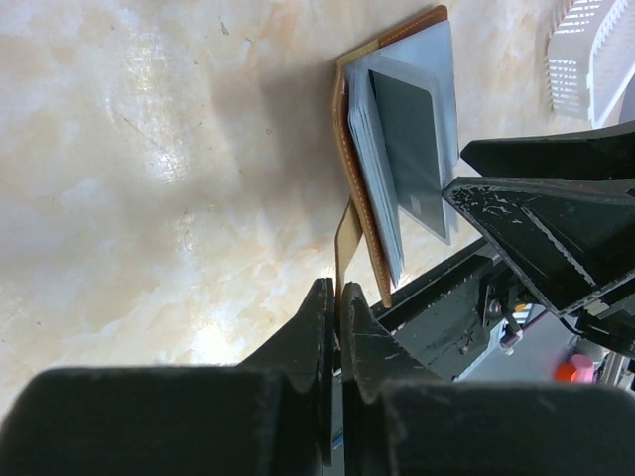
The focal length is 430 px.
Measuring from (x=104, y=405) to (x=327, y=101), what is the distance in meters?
0.203

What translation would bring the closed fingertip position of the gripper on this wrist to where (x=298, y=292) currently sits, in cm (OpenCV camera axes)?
(-1.7, 1.1, 9.6)

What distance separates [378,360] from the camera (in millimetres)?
79

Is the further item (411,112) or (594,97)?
(594,97)

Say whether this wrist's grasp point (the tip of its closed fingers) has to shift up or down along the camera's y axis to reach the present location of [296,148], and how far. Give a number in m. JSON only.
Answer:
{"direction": "up", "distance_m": 0.064}

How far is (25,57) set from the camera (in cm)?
13.4

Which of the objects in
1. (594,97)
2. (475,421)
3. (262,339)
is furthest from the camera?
(594,97)

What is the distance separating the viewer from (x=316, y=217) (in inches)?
9.31

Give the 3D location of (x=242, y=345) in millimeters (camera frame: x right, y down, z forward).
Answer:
(-40, 57, 230)

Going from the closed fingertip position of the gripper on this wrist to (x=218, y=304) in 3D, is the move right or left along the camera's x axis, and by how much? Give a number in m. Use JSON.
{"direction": "left", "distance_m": 0.054}

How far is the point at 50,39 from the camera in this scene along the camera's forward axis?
0.447 feet

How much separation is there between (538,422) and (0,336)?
177mm

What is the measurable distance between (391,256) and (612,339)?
30.5 cm

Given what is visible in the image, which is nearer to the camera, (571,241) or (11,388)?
(11,388)

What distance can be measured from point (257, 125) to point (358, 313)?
0.117 meters

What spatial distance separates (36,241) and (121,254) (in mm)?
29

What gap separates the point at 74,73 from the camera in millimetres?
143

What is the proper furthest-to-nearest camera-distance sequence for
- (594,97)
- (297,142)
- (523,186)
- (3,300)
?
1. (594,97)
2. (297,142)
3. (523,186)
4. (3,300)

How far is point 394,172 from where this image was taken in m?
0.227

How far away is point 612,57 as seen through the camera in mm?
411

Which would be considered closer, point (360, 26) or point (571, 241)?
point (571, 241)

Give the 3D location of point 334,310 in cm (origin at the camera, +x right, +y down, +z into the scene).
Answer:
(0.5, 2.0, 11.7)

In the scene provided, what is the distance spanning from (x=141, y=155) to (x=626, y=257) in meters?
0.202

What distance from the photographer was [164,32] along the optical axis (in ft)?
0.516

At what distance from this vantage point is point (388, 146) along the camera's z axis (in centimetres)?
21.9

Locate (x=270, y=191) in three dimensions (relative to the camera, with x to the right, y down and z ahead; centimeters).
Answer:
(-2.3, -2.3, 21.1)

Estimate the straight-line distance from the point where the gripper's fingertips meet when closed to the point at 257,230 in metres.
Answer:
0.077
